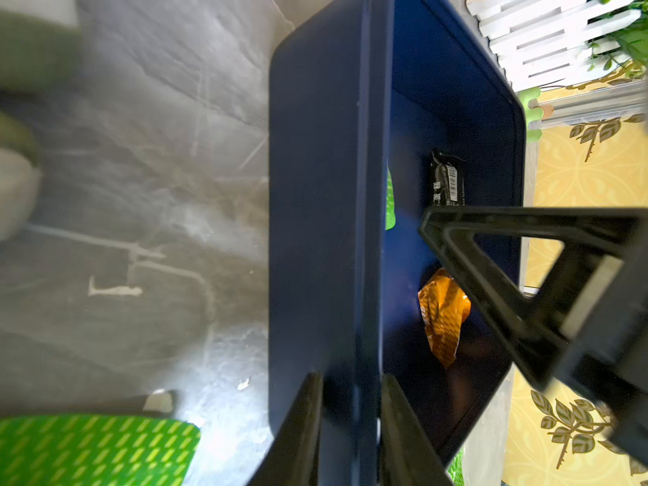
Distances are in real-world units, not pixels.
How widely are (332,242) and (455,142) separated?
0.201 metres

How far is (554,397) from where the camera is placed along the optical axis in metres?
0.497

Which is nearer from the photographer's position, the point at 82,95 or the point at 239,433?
the point at 82,95

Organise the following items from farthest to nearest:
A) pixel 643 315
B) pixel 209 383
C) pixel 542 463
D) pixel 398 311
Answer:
1. pixel 542 463
2. pixel 398 311
3. pixel 209 383
4. pixel 643 315

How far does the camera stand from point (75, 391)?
3.33 inches

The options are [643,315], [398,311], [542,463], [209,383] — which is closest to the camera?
[643,315]

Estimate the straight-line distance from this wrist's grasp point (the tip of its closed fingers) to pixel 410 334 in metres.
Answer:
0.118

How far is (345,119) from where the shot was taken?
0.084 m

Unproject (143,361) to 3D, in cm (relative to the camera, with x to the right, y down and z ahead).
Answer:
(-5.8, 3.6, 9.5)

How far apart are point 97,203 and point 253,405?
0.306ft

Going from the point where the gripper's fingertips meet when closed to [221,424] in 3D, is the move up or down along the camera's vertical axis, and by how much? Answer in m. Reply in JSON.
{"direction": "down", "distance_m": 0.020}

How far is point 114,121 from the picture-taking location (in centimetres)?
8.5

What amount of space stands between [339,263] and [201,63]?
0.272 feet

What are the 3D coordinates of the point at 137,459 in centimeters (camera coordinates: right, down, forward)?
(-5.7, 6.3, 9.1)

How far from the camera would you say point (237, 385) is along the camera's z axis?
4.62 inches

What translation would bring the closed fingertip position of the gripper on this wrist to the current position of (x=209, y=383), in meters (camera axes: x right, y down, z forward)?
(-0.051, 0.002, 0.013)

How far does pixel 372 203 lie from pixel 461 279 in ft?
0.218

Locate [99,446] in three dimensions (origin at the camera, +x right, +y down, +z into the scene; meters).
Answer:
(-0.065, 0.055, 0.086)

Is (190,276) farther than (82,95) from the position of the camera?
Yes

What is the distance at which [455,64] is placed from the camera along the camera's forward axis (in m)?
0.140

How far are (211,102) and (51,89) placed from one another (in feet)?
0.135

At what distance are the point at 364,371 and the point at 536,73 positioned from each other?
44.2cm

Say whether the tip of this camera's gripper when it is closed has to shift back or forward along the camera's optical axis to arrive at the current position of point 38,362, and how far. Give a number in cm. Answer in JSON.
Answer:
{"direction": "back", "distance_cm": 1.7}

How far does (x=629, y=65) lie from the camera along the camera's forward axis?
27.4 cm

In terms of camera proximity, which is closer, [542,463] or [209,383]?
[209,383]

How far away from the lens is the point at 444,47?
0.416 feet

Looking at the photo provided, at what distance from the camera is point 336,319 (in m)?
0.090
